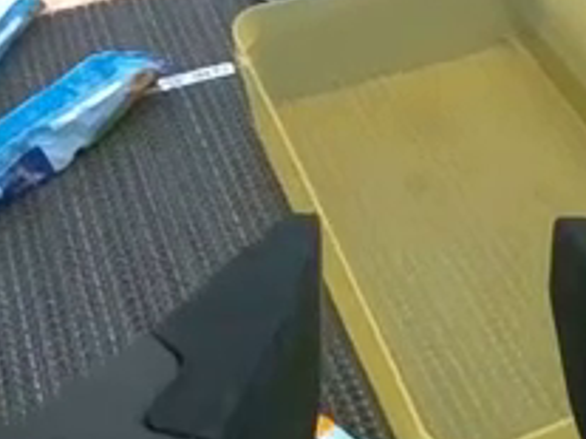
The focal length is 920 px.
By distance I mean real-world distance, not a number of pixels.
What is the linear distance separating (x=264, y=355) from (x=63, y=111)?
432mm

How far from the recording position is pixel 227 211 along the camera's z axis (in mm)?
467

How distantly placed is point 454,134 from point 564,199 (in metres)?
0.070

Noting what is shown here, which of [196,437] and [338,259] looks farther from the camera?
[338,259]

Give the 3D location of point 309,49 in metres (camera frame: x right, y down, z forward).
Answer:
(0.010, -0.092, 0.485)

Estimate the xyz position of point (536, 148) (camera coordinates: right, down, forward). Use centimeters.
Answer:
(13.1, -3.8, 48.3)

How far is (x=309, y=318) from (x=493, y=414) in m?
0.329

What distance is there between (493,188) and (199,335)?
16.19 inches

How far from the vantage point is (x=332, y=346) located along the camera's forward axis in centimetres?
41.7

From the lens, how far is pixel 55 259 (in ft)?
1.485

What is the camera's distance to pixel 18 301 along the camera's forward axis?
43.9 centimetres

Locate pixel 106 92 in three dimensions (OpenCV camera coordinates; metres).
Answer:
(-0.098, -0.069, 0.490)

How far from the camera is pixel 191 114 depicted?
50.9 centimetres

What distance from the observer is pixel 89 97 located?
1.599 ft

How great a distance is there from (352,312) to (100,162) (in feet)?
0.595

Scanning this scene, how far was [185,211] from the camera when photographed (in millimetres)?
468

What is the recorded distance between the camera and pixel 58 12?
564mm

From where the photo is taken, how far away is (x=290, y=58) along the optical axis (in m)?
0.485

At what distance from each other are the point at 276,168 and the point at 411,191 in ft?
0.233
